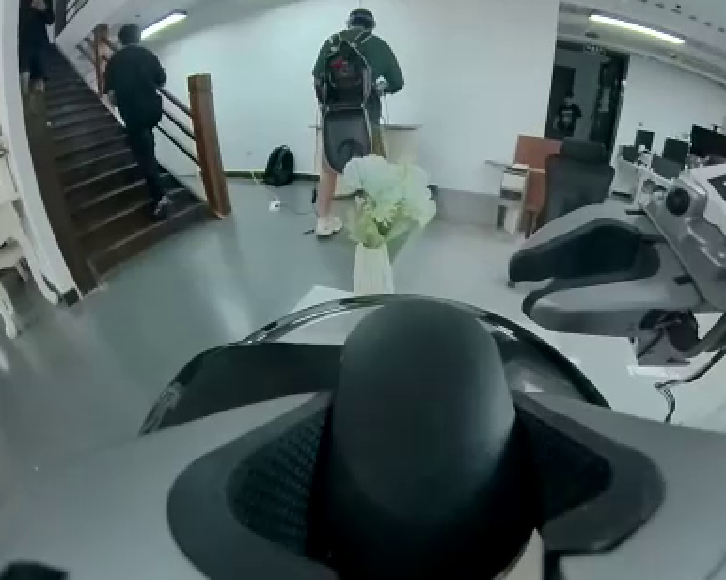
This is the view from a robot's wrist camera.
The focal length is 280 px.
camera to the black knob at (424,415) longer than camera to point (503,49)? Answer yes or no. no
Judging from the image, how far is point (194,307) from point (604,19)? 14.7 ft
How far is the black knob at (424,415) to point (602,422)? 0.2 ft
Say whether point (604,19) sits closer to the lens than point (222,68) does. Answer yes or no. yes
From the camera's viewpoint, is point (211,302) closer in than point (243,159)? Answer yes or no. yes
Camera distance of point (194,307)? 5.3 ft
